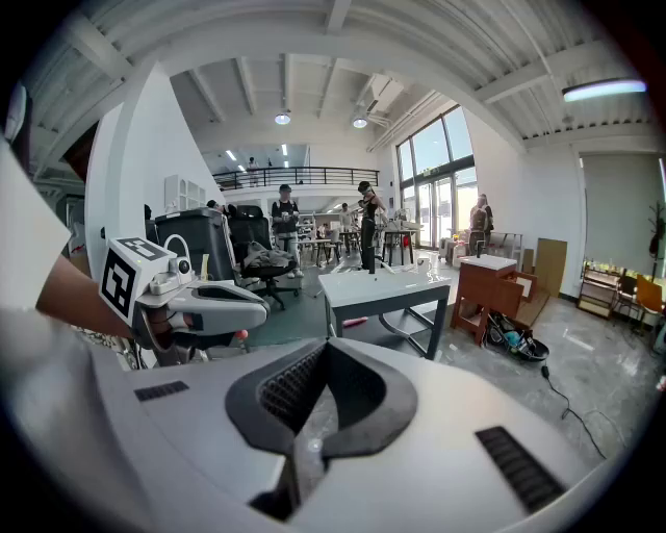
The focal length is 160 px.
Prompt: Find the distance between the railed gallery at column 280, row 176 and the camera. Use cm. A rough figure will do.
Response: 614

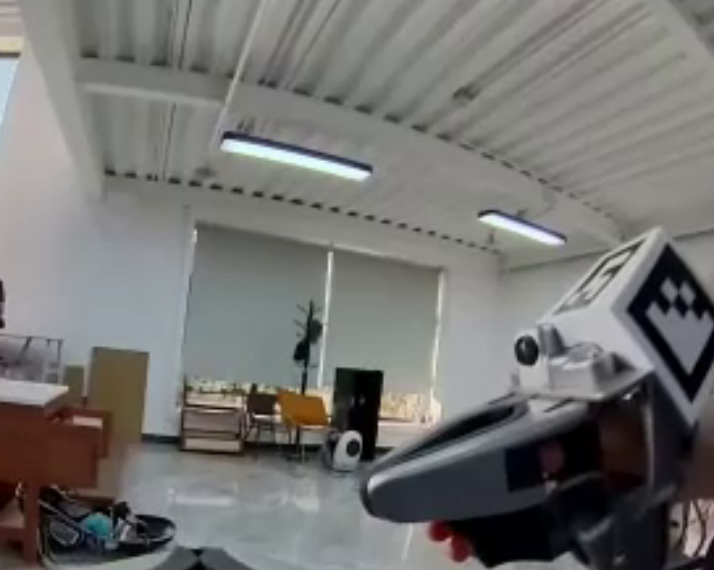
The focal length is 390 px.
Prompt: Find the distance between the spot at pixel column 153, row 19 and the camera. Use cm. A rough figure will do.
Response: 196

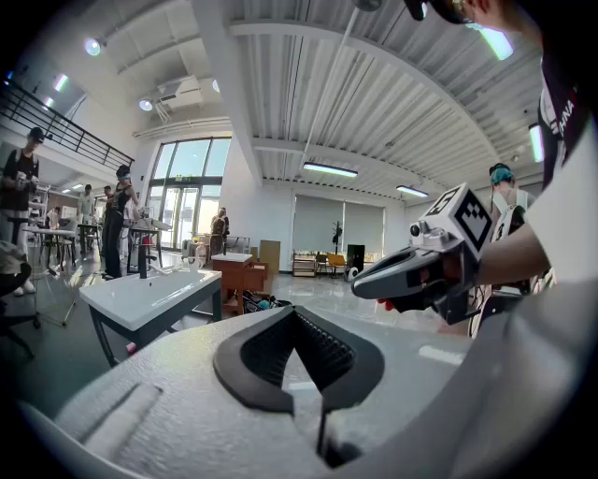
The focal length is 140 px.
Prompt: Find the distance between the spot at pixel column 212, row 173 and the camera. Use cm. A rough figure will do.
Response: 435

